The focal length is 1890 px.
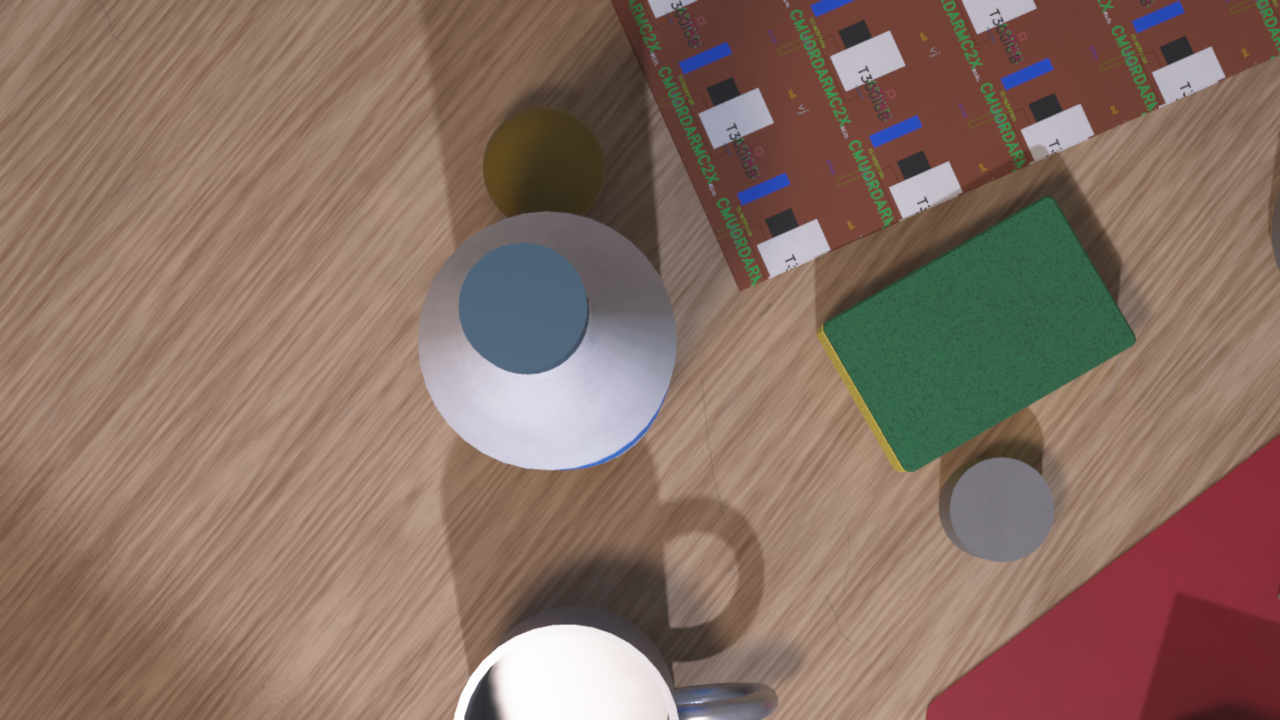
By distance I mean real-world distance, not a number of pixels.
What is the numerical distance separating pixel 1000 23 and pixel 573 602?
0.920 ft

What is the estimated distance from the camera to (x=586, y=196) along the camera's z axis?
2.327 ft

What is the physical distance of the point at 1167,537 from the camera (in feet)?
2.411

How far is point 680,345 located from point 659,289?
191mm

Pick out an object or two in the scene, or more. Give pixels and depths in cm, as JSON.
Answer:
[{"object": "sponge", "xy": [975, 335], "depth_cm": 70.7}, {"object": "ball", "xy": [544, 163], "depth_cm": 69.8}]

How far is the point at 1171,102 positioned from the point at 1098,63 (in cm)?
3.5

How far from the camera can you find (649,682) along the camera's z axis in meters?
0.729

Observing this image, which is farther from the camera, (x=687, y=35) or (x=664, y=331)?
(x=687, y=35)

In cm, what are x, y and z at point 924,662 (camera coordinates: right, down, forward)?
(11.0, 11.7, 73.4)

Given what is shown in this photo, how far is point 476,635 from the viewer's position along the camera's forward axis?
73.4 centimetres

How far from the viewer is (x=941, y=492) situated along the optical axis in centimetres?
73.7

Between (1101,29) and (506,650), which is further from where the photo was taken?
(1101,29)

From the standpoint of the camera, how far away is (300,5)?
0.749 m

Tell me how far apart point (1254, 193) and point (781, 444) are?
211 mm

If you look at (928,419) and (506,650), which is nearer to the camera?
(506,650)

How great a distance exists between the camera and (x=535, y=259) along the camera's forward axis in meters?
0.440

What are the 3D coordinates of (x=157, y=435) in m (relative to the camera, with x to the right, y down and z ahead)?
(-0.189, 0.030, 0.739)

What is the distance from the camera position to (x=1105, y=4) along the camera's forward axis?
738 mm
